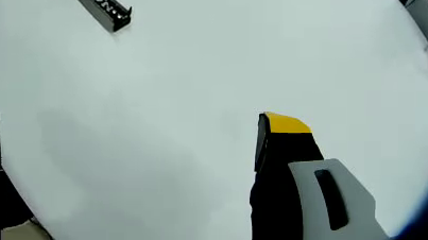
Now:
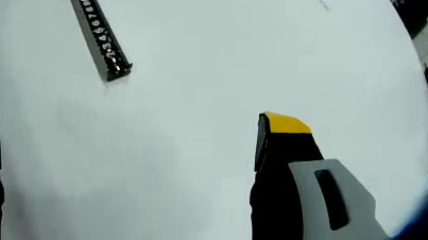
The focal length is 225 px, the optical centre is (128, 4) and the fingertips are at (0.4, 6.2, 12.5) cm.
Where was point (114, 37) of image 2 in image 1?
out of view
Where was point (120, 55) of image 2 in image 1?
[118, 7]
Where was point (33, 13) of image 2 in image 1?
out of view
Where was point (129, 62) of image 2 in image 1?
[127, 9]
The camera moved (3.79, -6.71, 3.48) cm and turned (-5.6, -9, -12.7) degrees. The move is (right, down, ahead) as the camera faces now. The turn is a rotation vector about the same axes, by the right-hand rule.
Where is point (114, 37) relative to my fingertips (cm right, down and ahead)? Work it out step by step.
In image 1: out of view, so can't triangulate
Depth ~ 23.2 cm
Right of the camera = (x - centre x) * depth / focal length = (114 - 128) * 23.2 / 225 = -1.4 cm
Down from the camera = (y - centre y) * depth / focal length = (37 - 4) * 23.2 / 225 = 3.4 cm
Offset = (right, down, depth) - fingertips = (-1.4, 3.4, 23.2) - (0.4, 6.2, 12.5) = (-1.8, -2.8, 10.7) cm
Between the fingers? no
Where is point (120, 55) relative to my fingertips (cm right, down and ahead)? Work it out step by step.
In image 1: (118, 7)
Lens distortion: small
Corrected for the turn = (118, 7) rotated by (5.6, 9, 12.7) degrees = (155, -13)
Parallax in y = -13 - 55 = -68 px
Pixels from centre = -13 - 4 = -17 px
Depth = (focal length * move down - pixels from centre * move ahead) / parallax = (225 * (-6.71) - (-17) * 3.48) / (-68) = (-1509.75 - (-59.16)) / (-68) = -1450.59 / (-68) = 21.3 cm
Right of the camera ~ -0.8 cm
Down from the camera ~ 5.0 cm
Offset = (right, down, depth) - fingertips = (-0.8, 5.0, 21.3) - (0.4, 6.2, 12.5) = (-1.2, -1.2, 8.8) cm
Between the fingers? no
